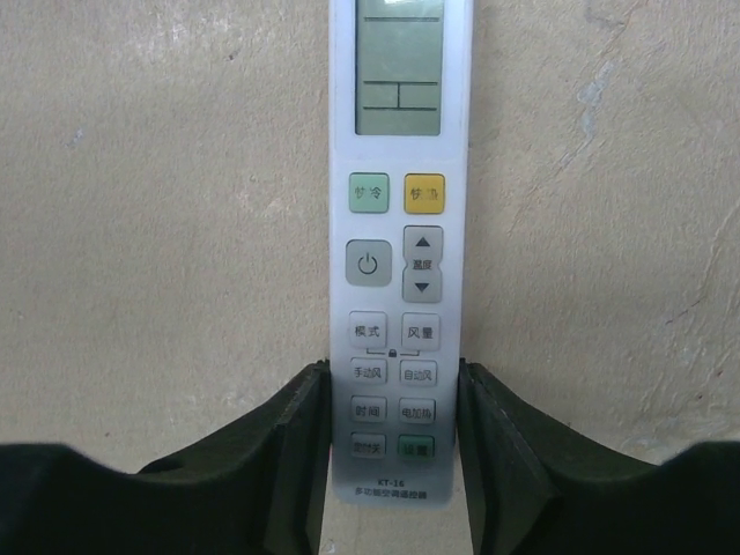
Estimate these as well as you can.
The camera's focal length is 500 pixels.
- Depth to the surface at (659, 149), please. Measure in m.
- about 0.136 meters
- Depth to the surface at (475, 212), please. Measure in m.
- about 0.145 meters
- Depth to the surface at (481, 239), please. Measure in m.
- about 0.146 meters
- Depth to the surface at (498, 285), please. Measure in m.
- about 0.147 meters
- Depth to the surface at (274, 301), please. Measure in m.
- about 0.157 meters
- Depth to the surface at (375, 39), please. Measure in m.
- about 0.122 meters
